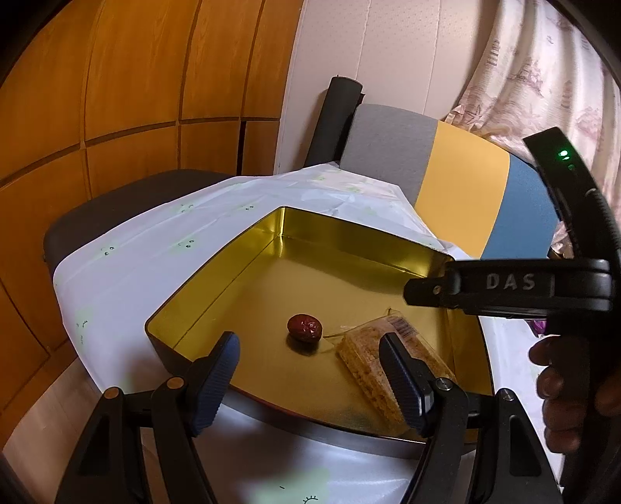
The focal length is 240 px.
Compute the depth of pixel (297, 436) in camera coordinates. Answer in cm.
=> It's about 14.3 centimetres away.
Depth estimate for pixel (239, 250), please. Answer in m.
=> It's 0.268 metres away.
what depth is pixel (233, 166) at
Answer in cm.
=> Pixel (233, 166) sits about 106.9 centimetres away.
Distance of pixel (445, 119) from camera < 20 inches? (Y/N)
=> N.
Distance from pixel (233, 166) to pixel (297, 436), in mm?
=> roughly 1182 millimetres
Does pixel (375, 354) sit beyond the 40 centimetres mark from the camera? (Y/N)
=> N.
